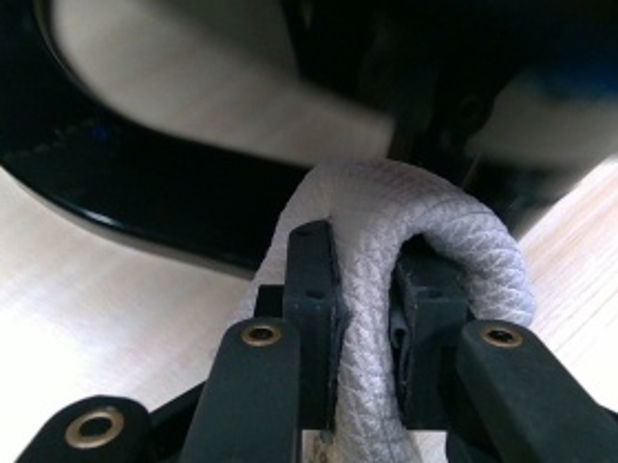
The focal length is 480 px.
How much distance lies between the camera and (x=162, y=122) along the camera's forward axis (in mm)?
179

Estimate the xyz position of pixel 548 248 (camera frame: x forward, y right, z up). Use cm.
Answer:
(15.8, 8.0, -0.6)

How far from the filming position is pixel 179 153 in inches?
6.70

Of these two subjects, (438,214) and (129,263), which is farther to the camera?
(129,263)

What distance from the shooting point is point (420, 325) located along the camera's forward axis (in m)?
0.078

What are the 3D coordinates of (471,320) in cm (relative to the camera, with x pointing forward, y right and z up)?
(8.1, 2.8, -1.5)

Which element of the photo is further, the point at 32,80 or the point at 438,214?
the point at 32,80

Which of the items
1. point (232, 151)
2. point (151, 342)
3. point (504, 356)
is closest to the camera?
point (504, 356)

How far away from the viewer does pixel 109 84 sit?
7.34 inches

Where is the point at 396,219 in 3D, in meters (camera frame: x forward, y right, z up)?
(0.089, 0.016, 0.002)

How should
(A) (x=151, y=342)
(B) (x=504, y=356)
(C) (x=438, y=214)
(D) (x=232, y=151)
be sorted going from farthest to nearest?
(D) (x=232, y=151) → (A) (x=151, y=342) → (C) (x=438, y=214) → (B) (x=504, y=356)

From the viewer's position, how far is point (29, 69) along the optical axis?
181 mm

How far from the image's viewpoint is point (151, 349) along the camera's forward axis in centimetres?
14.5

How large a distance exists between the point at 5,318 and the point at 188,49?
0.120 metres

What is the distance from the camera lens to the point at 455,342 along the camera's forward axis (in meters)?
0.079

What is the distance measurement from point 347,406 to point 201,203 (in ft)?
0.323

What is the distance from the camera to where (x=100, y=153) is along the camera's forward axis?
0.168 metres

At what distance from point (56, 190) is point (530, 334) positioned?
0.496 ft

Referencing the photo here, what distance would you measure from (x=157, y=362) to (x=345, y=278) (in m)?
0.081

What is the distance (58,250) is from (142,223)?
30 mm

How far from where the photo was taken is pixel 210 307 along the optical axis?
150 millimetres

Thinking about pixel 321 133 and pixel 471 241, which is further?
pixel 321 133

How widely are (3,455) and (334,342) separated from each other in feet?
0.370
